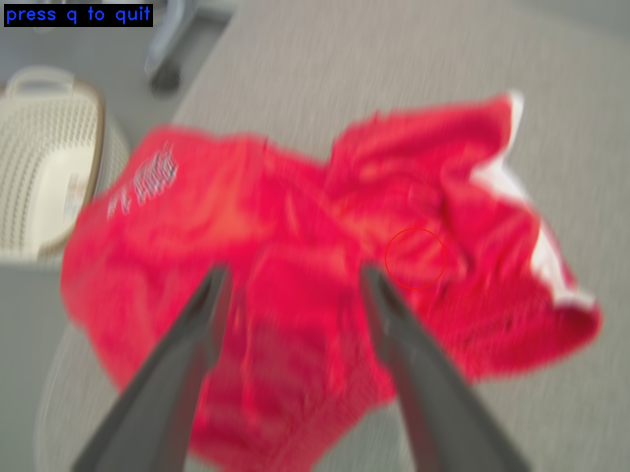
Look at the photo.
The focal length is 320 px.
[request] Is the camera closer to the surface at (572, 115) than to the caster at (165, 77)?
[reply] Yes.
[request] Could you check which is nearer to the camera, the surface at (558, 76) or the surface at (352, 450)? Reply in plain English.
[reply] That's the surface at (352, 450).
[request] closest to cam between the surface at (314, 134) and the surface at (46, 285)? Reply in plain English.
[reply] Closer: the surface at (314, 134)
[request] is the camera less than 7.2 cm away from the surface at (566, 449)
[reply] No.
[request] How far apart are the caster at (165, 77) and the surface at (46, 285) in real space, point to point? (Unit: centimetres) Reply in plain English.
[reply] I'd say 47.2 cm.
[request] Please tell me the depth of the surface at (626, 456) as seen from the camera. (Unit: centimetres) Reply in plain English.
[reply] Looks like 15.9 cm.
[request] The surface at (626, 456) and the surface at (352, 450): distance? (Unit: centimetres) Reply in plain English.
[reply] Estimated: 14.5 cm.
